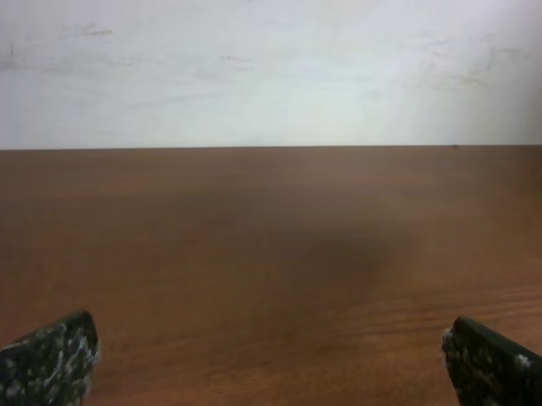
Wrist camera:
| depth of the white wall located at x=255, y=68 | 22.9 in |
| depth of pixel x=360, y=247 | 16.4 in |
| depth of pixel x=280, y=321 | 12.4 in |
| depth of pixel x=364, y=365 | 11.2 in |
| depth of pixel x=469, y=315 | 13.4 in |
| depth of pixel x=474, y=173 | 25.0 in |
